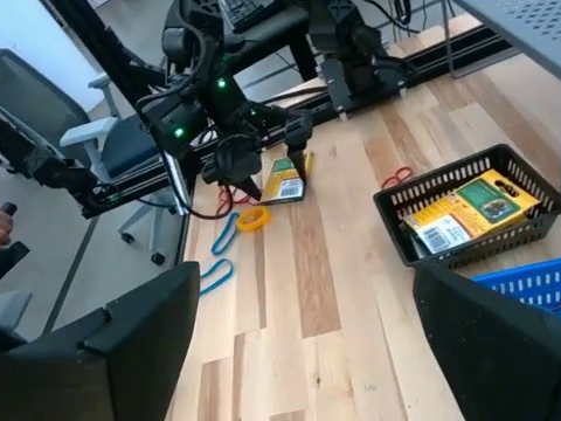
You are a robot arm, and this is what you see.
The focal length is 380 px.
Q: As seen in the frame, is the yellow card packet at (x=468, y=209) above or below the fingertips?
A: In the frame, the yellow card packet at (x=468, y=209) is above the fingertips.
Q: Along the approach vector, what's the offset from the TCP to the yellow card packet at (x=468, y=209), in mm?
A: Looks like 284 millimetres.
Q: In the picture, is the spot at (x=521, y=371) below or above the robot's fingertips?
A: In the picture, the spot at (x=521, y=371) is below the robot's fingertips.
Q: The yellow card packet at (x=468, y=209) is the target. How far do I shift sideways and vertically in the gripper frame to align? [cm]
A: To line the gripper up with the yellow card packet at (x=468, y=209) in its own frame, it should move 20 centimetres to the right and 8 centimetres down.
